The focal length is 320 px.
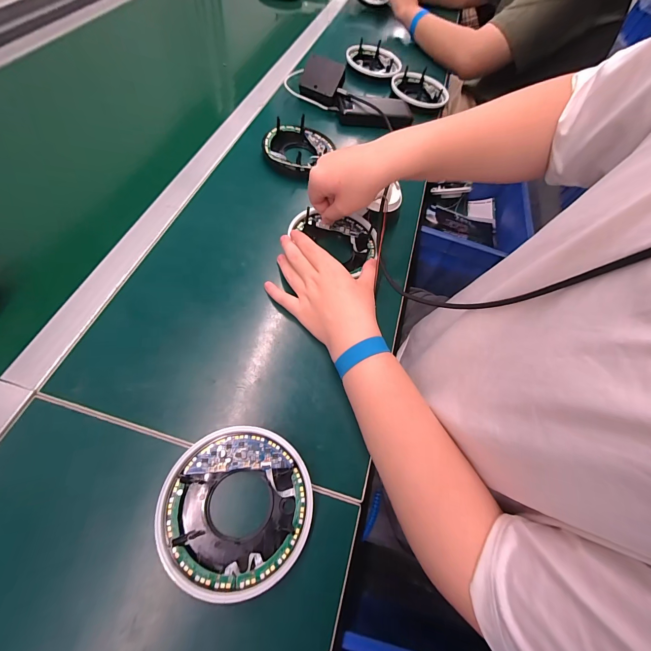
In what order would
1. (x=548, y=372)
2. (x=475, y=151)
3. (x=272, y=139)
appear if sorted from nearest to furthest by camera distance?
(x=548, y=372), (x=475, y=151), (x=272, y=139)

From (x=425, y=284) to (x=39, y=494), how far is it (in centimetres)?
81.7

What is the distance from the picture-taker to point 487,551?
9.64 inches

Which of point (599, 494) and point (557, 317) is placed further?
point (557, 317)

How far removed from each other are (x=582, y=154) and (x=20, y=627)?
0.649 meters

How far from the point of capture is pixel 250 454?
1.018 feet

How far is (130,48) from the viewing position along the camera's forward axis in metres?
1.112

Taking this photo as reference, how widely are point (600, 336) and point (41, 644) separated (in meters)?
0.468

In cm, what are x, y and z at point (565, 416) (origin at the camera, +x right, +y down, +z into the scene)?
(15.5, 5.9, 20.3)

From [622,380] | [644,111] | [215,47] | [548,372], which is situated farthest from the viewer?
[215,47]

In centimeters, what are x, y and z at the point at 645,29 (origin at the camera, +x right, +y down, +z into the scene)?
(151.4, -139.8, 149.1)

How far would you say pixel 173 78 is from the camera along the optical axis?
4.175ft

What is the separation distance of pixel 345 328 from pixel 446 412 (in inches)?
5.25

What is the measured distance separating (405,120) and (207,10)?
1149 millimetres

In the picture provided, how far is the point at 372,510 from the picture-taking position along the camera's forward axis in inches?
17.00

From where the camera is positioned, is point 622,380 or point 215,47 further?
point 215,47

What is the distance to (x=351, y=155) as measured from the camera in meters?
0.371

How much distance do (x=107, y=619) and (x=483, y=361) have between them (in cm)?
38.7

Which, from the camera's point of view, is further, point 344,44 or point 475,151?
point 344,44

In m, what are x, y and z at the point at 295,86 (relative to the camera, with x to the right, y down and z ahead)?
(-0.059, -0.477, 0.628)

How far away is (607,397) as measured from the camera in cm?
18.2

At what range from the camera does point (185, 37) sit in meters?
1.210

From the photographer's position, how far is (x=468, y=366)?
310 mm
